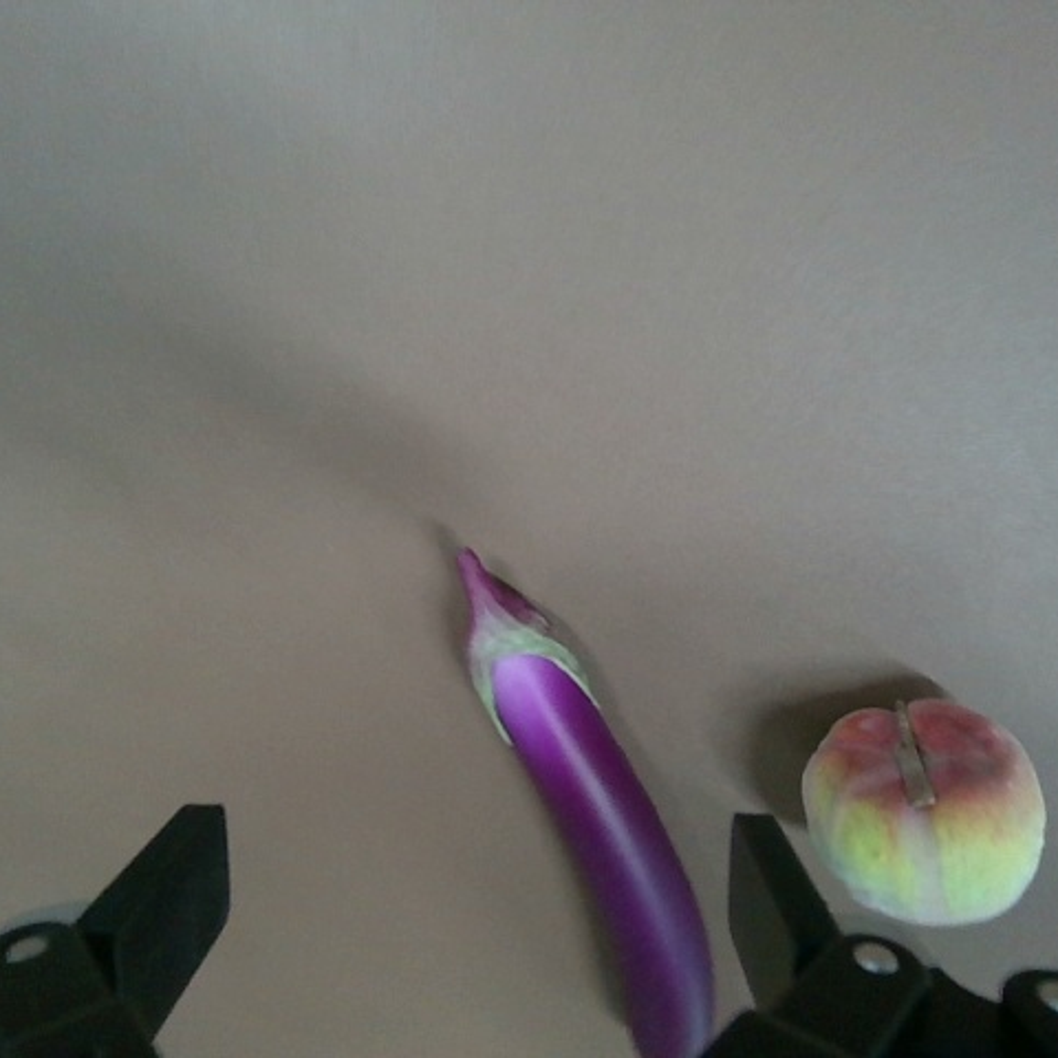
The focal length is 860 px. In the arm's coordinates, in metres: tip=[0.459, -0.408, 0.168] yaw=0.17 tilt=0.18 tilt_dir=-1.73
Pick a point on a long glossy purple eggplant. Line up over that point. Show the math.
Long glossy purple eggplant: at (530, 682)
Where the gripper would land: (529, 605)
Error right in the image ≈ 0.001 m
Error up in the image ≈ -0.023 m
Image right, in the arm's axes = (cos(yaw), sin(yaw)) = (cos(0.17), sin(0.17)) = (0.986, 0.169)
Image up, in the arm's axes = (-sin(yaw), cos(yaw)) = (-0.169, 0.986)
Move = error right · image right + error up · image up = 0.001 · (0.986, 0.169) + (-0.023) · (-0.169, 0.986) = (0.005, -0.023) m
Target = tip + move = (0.459, -0.408) + (0.005, -0.023) = (0.464, -0.431) m
Length of the move = √(0.005² + (-0.023)²) = 0.024 m
Lined up already (within 0.02 m)? 0.024 ≥ 0.02, so no
